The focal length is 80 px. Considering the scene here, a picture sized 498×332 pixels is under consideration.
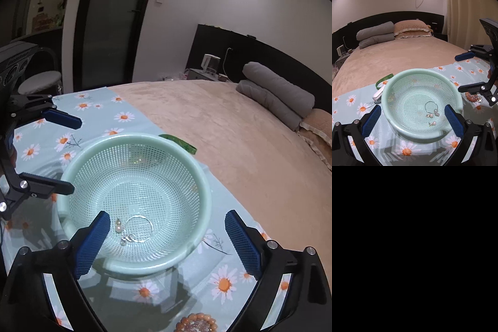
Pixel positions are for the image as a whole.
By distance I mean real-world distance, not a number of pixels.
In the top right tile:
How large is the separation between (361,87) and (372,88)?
2.69 inches

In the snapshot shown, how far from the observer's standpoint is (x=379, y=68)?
16.93 inches

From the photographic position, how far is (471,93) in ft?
0.37

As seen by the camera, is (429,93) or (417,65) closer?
(429,93)

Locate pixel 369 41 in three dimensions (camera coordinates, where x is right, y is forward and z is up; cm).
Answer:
(-70.3, 94.1, 64.0)

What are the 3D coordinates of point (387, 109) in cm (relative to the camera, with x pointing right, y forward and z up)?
(-5.8, 15.4, -5.7)

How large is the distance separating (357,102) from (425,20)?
1.96m

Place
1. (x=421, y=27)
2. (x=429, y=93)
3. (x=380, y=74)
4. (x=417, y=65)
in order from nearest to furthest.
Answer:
(x=429, y=93), (x=380, y=74), (x=417, y=65), (x=421, y=27)

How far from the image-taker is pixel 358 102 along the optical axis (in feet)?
0.82

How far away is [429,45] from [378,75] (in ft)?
2.13

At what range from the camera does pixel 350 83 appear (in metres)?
0.34

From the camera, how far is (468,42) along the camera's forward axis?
1093mm

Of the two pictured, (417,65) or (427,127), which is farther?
(417,65)

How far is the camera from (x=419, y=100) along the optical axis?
10.34 inches

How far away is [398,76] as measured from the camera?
0.23m

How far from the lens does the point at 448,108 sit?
100 millimetres

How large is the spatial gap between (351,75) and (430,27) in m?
1.85
